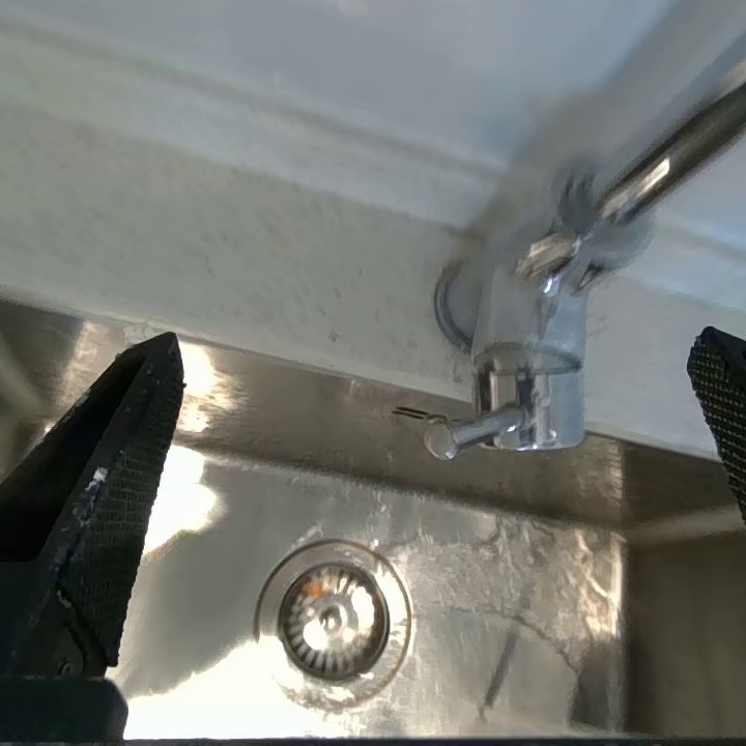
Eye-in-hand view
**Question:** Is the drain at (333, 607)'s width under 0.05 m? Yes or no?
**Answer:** no

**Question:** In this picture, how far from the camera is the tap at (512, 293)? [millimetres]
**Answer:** 304 mm

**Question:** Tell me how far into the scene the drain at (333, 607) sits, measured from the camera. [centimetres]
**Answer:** 54.3 cm

